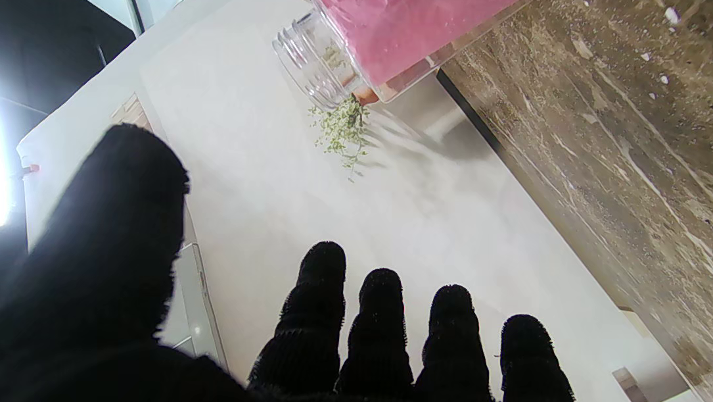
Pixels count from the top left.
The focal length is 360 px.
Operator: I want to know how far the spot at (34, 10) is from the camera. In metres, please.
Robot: 2.542 m
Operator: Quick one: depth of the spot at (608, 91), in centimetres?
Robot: 19.3 cm
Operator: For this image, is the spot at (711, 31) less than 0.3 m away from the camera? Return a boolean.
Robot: True
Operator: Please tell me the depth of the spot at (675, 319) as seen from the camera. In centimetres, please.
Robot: 31.8 cm
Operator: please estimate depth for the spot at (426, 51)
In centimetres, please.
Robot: 17.7 cm
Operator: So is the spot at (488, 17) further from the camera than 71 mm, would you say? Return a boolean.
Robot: True
